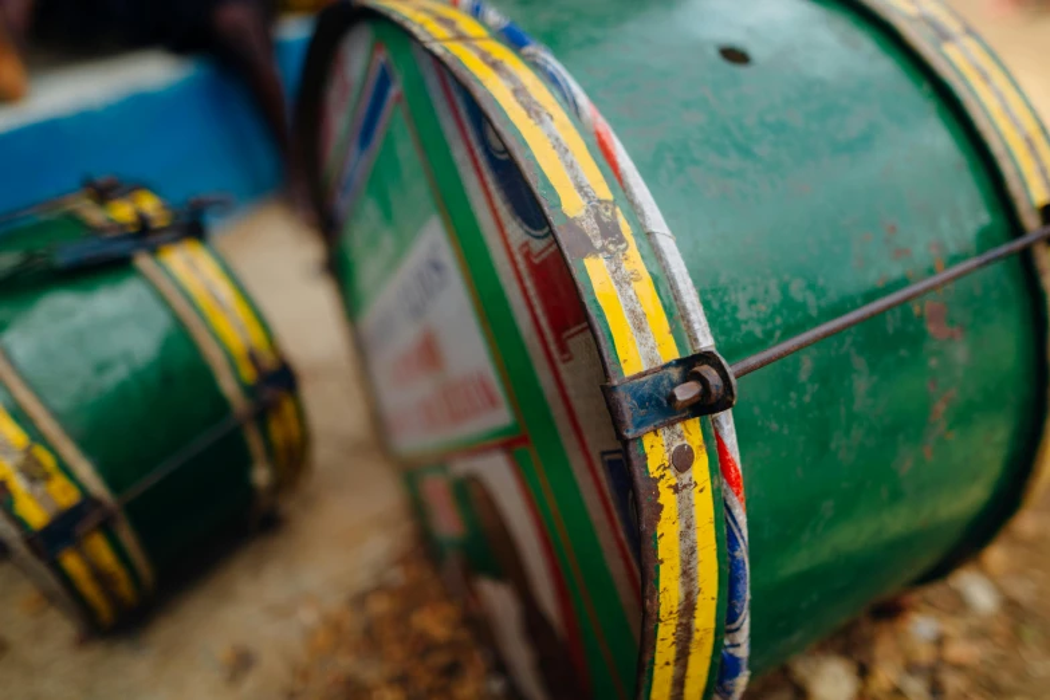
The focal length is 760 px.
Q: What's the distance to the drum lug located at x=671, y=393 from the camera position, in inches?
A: Approx. 12.7 in
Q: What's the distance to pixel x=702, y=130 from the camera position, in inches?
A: Approx. 15.4 in
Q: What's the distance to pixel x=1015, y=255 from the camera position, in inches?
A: Approx. 16.5 in
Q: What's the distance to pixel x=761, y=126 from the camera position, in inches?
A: Approx. 15.7 in
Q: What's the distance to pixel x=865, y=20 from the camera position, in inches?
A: Approx. 18.0 in
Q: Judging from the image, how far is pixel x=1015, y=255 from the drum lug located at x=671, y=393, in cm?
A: Approx. 23.9 cm
